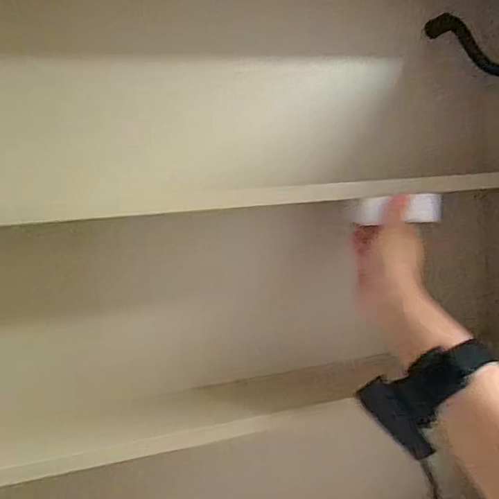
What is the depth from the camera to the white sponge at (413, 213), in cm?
45.8
